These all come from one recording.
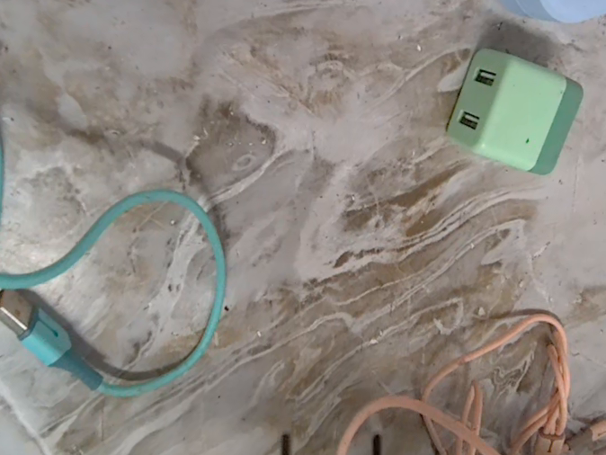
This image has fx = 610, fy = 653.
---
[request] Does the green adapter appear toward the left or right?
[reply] right
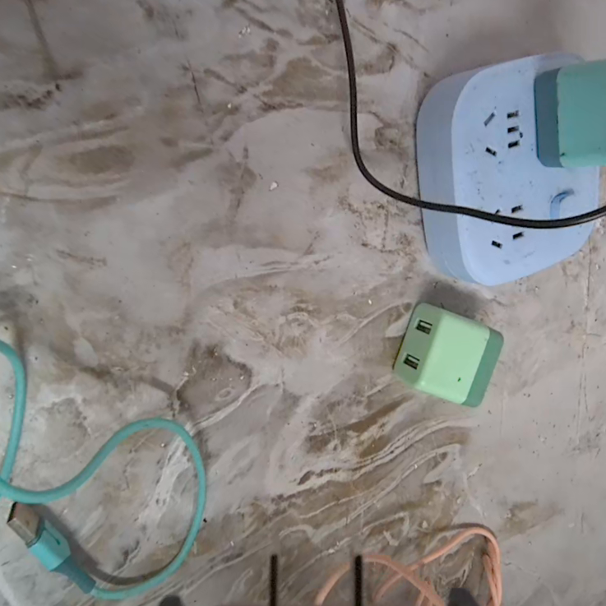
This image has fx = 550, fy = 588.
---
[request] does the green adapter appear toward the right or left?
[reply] right
